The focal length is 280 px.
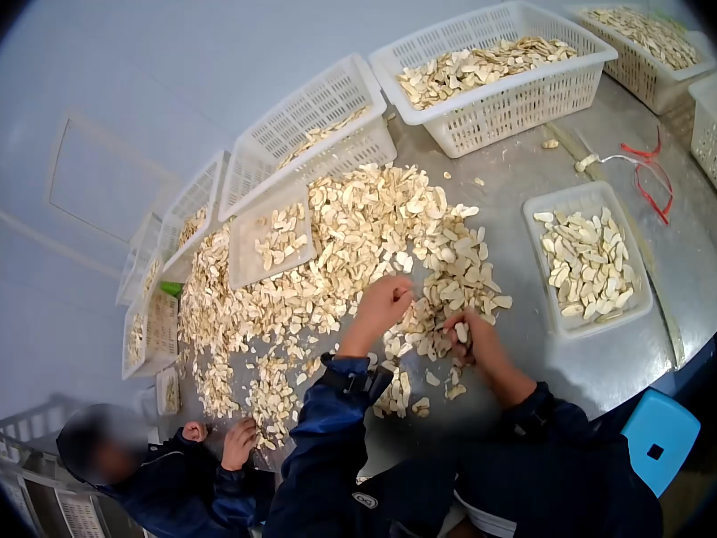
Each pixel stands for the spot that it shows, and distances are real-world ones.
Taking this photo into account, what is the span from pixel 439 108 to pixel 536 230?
28.4cm

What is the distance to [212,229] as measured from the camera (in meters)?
0.81

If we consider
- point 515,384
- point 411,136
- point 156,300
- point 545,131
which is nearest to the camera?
point 515,384

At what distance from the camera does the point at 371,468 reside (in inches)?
16.83

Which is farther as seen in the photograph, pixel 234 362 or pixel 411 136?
pixel 234 362

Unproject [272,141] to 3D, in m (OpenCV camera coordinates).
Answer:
(-0.323, -0.476, 0.913)

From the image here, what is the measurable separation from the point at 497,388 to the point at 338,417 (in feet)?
0.77

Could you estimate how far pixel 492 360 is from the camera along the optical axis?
33.6 cm

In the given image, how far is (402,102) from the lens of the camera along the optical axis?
1.543 feet

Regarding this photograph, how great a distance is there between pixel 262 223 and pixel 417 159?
17.05 inches

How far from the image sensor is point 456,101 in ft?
1.34

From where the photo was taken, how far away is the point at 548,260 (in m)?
0.39

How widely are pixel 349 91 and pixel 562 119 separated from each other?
66.4 cm

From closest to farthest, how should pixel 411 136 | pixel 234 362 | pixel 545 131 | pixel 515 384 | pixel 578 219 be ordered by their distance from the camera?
pixel 515 384
pixel 578 219
pixel 545 131
pixel 411 136
pixel 234 362

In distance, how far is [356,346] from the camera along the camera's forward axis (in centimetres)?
41.1

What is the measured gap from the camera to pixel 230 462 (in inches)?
21.10

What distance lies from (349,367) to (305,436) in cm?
13.2

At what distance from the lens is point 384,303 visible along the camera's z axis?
0.44 m

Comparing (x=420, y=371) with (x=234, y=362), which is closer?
(x=420, y=371)

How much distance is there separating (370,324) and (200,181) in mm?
1104

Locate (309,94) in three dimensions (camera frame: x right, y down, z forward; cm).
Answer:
(-16.5, -58.8, 78.0)

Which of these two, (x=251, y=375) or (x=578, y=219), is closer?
(x=578, y=219)

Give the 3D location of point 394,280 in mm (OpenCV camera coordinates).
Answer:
(62, 20, 480)
